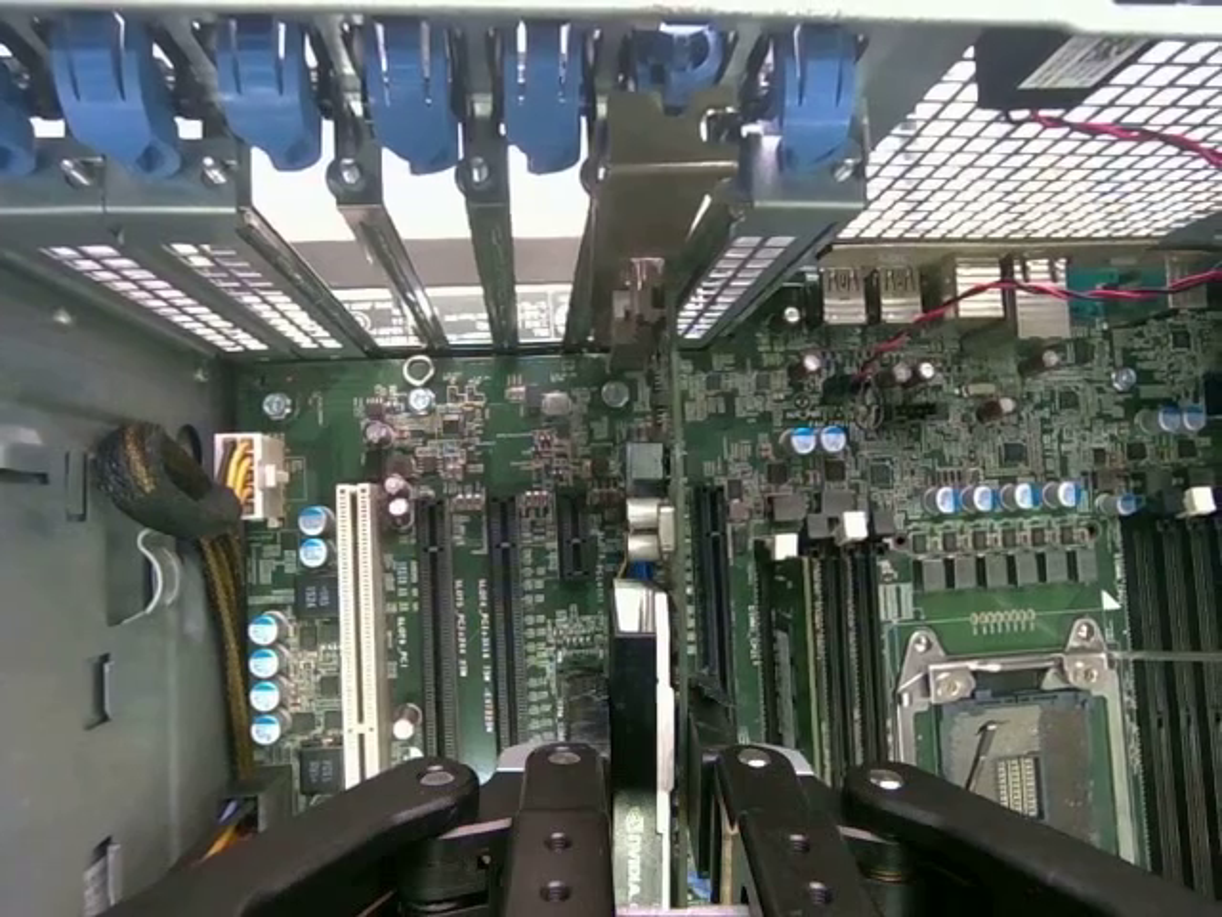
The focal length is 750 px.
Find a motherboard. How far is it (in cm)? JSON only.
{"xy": [927, 520], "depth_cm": 23.8}
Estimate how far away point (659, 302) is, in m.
0.176
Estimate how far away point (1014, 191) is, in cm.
17.5
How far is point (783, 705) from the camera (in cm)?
22.6
